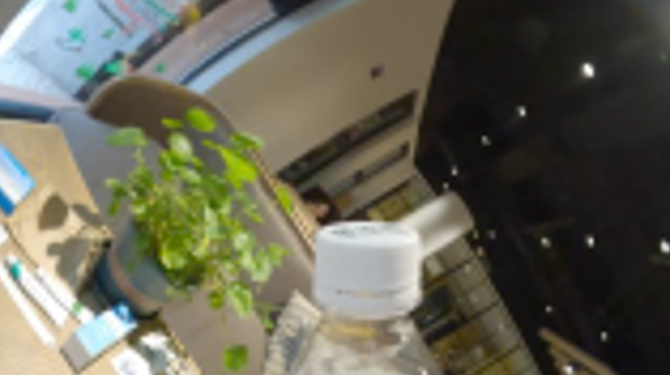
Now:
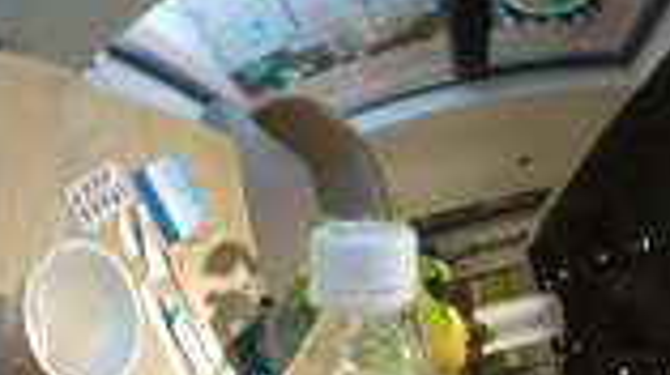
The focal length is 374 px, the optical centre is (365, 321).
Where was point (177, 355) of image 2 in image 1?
[28, 305]
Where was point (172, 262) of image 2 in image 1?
[12, 228]
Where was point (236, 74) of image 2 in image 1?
[71, 86]
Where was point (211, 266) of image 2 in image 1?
[45, 220]
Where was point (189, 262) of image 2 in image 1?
[25, 222]
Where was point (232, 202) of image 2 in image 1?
[66, 173]
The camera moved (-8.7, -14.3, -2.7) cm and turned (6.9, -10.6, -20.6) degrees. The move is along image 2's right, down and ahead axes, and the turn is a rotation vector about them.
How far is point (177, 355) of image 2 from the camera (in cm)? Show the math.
Same point in image 1: (28, 305)
Lens distortion: too large to triangulate
Depth ≈ 38.9 cm
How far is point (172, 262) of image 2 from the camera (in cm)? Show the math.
Same point in image 1: (12, 228)
Lens distortion: too large to triangulate
Depth ≈ 40.6 cm
